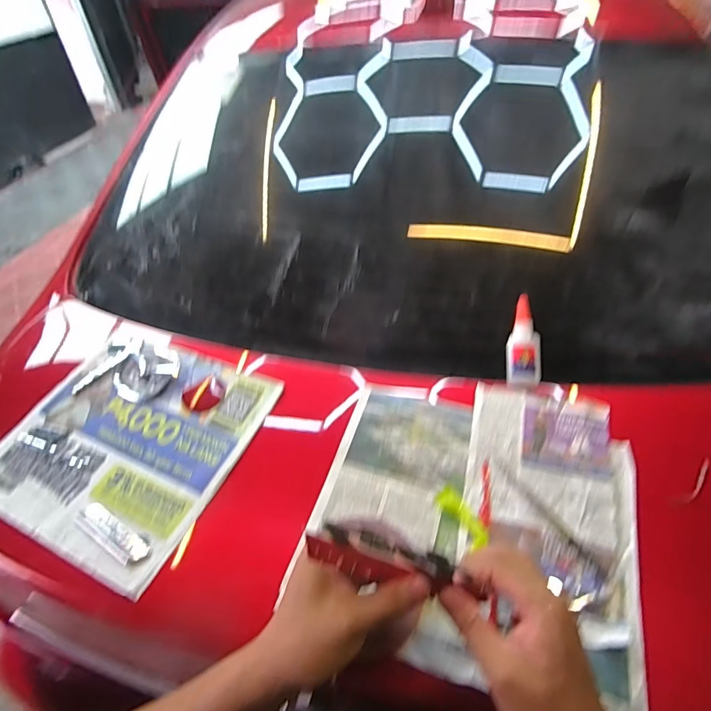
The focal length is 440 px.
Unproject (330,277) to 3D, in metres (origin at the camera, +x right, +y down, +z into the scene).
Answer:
(-0.038, -0.119, 0.662)

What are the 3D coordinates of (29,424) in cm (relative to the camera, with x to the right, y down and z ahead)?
(-45.2, 9.6, 60.7)

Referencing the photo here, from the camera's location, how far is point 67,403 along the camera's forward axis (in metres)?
0.625

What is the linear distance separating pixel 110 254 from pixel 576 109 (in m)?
1.607

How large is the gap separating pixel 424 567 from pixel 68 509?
1.412 ft

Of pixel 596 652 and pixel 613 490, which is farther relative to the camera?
pixel 613 490

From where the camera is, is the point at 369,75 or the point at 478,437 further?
the point at 369,75

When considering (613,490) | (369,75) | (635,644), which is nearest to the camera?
(635,644)

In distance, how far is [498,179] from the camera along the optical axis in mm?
1638

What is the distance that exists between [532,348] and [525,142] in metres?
1.515

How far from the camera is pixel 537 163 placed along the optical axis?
1.751 m

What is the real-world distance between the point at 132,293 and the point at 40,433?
27.1cm

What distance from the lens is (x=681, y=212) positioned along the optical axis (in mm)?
628

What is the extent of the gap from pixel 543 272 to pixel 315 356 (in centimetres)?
34.3

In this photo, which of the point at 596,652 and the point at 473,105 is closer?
the point at 596,652

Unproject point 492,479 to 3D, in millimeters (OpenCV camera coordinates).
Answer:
(153, 138, 486)

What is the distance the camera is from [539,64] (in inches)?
65.28

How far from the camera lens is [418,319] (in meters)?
0.618

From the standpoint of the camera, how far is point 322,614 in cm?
31.2

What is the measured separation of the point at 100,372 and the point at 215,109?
3.750ft

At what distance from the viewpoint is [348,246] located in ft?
2.179

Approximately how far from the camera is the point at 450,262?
63.2 centimetres

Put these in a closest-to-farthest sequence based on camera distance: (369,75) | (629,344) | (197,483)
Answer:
(197,483) < (629,344) < (369,75)
